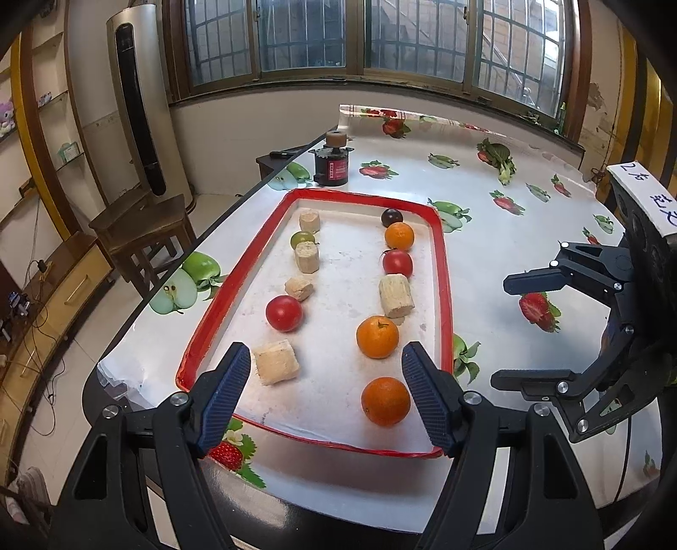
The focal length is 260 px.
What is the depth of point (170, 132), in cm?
143.1
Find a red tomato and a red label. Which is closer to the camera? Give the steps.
Red tomato: pixel (283, 310), depth ≈ 21.7 cm
Red label: pixel (337, 170), depth ≈ 40.6 cm
Compare the depths: 21.7 < 40.6
Closer: red tomato
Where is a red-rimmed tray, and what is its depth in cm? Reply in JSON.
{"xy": [316, 407], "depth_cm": 18.4}
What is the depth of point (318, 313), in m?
0.246
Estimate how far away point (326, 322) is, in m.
0.239
